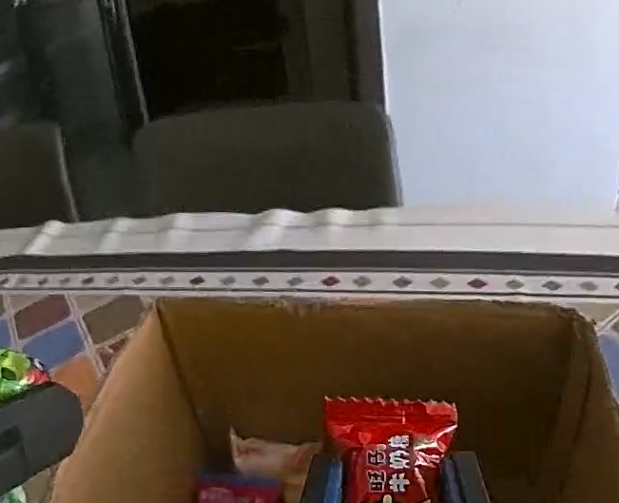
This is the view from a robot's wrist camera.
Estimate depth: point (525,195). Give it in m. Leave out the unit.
1.447
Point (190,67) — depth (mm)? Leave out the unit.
3482
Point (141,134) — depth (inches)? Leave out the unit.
30.9
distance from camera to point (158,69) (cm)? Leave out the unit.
352.1
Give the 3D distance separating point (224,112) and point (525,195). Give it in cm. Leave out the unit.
95.8
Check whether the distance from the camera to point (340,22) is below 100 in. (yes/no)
yes
